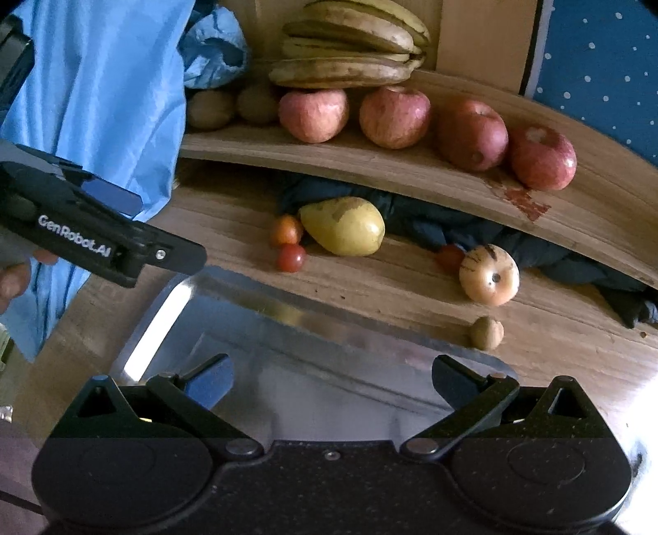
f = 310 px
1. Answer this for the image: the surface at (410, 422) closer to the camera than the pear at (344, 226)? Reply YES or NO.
YES.
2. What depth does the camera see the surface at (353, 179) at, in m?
0.250 m.
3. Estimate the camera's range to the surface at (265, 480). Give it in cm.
4.6 cm.
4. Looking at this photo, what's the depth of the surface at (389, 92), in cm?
22.4 cm.
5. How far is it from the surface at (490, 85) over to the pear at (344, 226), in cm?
20.8 cm.
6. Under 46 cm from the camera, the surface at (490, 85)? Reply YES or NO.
YES.
